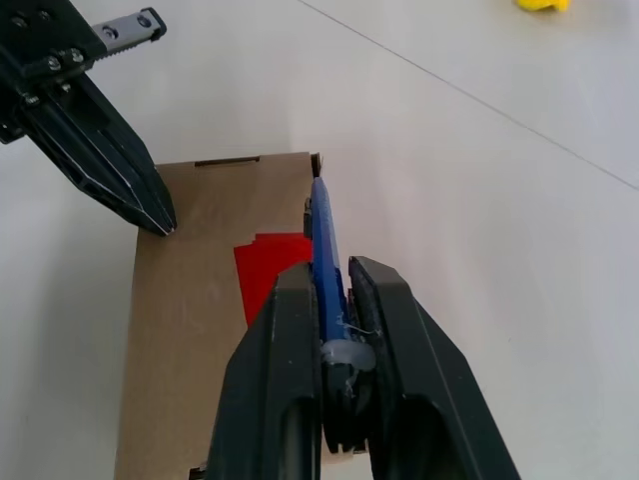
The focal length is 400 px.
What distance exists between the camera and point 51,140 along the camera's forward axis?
144 millimetres

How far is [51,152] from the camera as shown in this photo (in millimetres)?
149

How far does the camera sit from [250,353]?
0.065 metres

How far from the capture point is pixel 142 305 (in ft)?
0.525

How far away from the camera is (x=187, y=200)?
0.603 feet

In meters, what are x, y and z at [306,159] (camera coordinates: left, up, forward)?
(0.003, 0.039, 0.193)

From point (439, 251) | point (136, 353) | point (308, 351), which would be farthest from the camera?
point (439, 251)

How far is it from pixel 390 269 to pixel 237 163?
129mm

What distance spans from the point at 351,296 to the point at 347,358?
21 millimetres

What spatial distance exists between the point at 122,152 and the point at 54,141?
0.90 inches

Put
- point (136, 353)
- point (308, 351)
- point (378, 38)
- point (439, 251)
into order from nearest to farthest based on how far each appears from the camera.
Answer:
point (308, 351) → point (136, 353) → point (439, 251) → point (378, 38)

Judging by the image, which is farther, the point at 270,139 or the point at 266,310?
the point at 270,139

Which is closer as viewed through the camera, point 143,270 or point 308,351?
point 308,351

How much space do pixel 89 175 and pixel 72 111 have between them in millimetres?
24

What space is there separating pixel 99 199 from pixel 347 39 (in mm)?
265

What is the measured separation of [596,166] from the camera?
277 mm

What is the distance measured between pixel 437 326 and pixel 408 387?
0.053 ft

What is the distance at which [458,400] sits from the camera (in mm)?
58

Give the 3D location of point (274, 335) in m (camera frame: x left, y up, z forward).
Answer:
(0.006, -0.016, 0.066)

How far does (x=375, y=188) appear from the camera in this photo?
266 mm

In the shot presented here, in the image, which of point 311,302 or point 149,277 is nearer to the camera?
point 311,302

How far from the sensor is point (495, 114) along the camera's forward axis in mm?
298

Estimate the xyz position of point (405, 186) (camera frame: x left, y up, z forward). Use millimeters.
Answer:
(-63, 36, 266)
